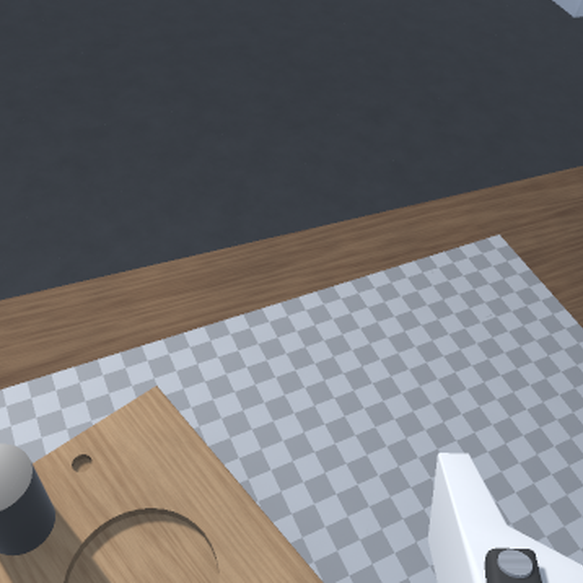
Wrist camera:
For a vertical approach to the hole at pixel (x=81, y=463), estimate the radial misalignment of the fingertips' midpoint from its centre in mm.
78
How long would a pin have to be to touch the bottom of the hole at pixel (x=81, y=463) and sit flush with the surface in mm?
4
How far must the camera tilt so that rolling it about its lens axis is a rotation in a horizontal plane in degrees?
40
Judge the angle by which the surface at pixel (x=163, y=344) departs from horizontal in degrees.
1
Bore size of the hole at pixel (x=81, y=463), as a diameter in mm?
7
